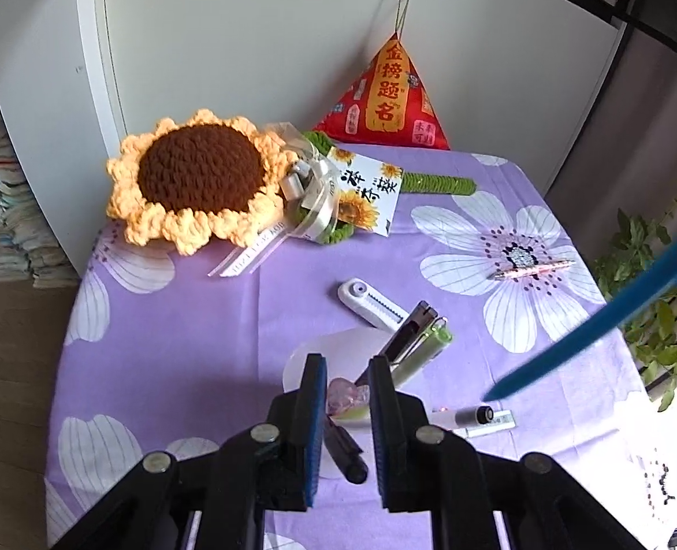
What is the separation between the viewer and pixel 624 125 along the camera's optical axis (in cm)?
60.8

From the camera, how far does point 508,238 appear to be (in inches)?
15.46

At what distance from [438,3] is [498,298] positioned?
1.710ft

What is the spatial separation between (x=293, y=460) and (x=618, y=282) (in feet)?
2.205

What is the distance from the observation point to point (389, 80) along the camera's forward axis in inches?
19.38

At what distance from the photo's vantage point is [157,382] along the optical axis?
24.6 centimetres

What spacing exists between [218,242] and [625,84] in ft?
3.183

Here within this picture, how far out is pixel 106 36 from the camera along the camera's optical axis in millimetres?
408

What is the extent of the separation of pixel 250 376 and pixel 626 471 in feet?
1.206

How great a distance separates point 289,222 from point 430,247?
5.89 inches

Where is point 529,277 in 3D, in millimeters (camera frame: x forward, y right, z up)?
(361, 217, -3)

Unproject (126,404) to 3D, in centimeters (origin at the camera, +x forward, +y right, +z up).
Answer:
(22.9, -16.7, -10.0)

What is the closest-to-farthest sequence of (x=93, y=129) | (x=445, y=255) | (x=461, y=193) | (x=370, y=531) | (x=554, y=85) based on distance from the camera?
(x=370, y=531), (x=445, y=255), (x=461, y=193), (x=93, y=129), (x=554, y=85)

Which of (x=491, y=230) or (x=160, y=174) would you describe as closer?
(x=160, y=174)

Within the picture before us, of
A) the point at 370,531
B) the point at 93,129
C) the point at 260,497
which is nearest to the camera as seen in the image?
the point at 260,497

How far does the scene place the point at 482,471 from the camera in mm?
64

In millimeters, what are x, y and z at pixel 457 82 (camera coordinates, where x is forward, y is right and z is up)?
(607, 234, 387)

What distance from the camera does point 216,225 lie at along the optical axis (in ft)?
0.971

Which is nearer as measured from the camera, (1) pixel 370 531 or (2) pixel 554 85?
(1) pixel 370 531

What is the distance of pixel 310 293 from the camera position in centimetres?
31.6

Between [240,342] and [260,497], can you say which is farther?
[240,342]

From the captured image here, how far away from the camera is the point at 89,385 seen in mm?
231

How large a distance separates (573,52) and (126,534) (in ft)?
3.028
